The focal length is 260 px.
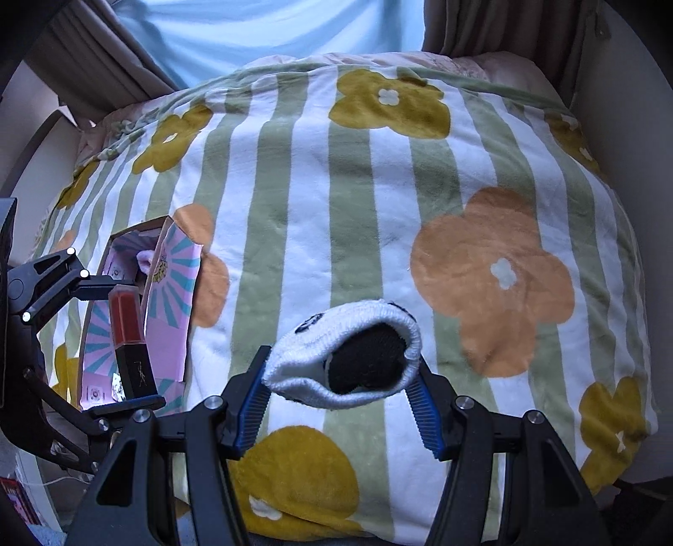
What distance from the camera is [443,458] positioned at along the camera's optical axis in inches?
2.55

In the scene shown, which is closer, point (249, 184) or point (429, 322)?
point (429, 322)

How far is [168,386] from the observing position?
0.886ft

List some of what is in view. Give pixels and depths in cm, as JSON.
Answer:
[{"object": "panda sock", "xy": [345, 357], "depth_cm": 8.5}]

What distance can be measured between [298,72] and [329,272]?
493mm

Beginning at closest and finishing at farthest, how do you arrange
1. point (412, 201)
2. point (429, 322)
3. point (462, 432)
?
point (462, 432), point (429, 322), point (412, 201)

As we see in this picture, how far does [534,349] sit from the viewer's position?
26.4 centimetres

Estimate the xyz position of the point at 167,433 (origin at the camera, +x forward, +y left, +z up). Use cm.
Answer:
(6.1, 5.5, -4.7)

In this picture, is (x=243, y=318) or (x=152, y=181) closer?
(x=243, y=318)

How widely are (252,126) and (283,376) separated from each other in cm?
49.3

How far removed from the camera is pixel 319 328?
93 millimetres

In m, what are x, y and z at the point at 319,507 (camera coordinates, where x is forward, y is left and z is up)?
(0.206, 0.018, -0.240)

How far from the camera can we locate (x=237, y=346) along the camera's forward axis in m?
0.33

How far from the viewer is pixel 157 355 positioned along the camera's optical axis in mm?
262

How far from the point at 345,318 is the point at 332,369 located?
1.8cm

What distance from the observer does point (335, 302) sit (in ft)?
1.09

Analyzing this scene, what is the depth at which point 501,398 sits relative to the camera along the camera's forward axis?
25.0 centimetres

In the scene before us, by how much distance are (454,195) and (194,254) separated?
40.3 cm
